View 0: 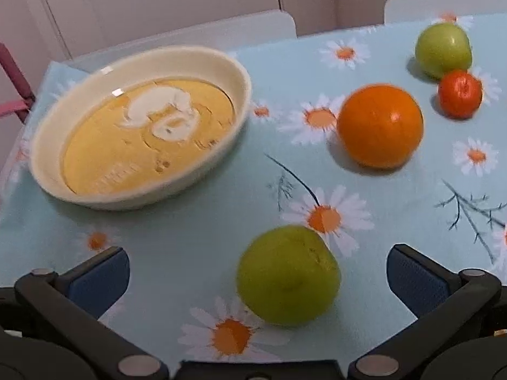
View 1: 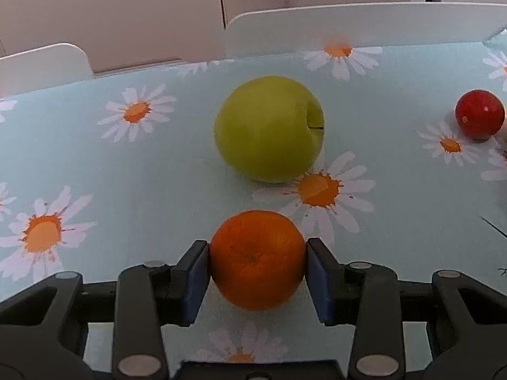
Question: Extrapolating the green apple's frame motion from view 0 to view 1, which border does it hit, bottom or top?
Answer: top

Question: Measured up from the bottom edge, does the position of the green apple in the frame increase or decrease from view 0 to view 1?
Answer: increase

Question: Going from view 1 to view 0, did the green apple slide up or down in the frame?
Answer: down

